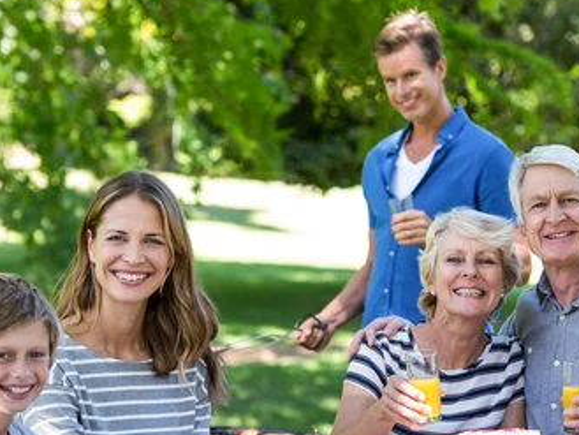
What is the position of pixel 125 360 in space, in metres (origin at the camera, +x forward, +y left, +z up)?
(4.12, 0.44, -0.39)

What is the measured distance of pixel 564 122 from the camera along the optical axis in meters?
14.9

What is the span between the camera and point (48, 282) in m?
9.68

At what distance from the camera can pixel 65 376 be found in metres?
4.01

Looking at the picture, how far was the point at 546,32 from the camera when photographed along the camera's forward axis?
19269 mm

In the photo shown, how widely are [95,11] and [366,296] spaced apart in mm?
5589

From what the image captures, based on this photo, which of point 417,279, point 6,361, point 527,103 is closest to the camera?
point 6,361

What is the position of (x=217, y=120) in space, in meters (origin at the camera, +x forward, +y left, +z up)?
(9.86, 0.47, 0.63)

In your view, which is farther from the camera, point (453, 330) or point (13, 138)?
point (13, 138)

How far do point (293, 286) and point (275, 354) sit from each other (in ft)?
21.0

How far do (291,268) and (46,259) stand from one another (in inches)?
641

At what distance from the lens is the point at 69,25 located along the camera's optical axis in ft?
37.9

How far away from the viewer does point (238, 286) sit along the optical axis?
22461 mm

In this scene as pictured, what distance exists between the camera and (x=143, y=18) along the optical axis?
10.4 meters

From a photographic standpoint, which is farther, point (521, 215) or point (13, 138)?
point (13, 138)

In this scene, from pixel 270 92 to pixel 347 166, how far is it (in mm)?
8207

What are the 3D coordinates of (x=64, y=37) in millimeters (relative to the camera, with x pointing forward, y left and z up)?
(10640, 1569, 1250)

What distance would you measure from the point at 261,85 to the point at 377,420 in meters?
5.58

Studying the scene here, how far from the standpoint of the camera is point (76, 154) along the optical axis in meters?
10.1

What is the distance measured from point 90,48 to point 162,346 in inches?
265

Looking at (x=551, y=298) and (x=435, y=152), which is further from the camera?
(x=435, y=152)

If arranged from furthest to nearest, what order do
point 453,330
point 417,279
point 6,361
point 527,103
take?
point 527,103 → point 417,279 → point 453,330 → point 6,361

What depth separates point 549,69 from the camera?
380 inches
